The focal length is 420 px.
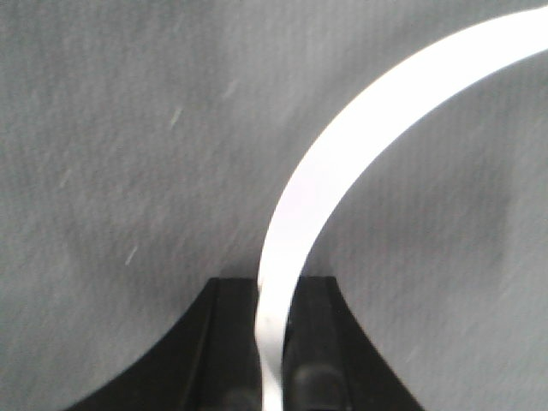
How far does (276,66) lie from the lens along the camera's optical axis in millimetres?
99

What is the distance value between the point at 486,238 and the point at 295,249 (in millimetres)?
53

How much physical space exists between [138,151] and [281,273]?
47 mm

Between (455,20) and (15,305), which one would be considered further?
(15,305)

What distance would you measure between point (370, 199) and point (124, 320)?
0.076 meters

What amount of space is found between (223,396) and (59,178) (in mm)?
69

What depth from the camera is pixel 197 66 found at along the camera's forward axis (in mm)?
100

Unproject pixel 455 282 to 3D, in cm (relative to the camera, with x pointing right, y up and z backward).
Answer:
(5.2, -2.6, -11.7)

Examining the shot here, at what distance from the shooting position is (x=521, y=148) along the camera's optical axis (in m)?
0.106

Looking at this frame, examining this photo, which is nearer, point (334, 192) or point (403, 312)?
point (334, 192)

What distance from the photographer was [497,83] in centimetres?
10.1

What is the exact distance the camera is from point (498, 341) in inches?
4.81

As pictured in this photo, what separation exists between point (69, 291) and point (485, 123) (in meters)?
0.118

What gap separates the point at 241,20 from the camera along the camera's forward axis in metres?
0.096

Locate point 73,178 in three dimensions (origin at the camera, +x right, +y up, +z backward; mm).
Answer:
(-49, 2, -109)

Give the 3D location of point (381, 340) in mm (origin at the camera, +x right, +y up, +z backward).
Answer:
(33, -44, -122)

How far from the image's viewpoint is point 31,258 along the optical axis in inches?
4.58

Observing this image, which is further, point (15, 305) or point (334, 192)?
point (15, 305)

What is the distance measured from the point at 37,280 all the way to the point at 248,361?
0.071 metres

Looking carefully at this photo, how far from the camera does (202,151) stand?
10.6cm

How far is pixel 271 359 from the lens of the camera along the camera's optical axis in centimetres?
9.7
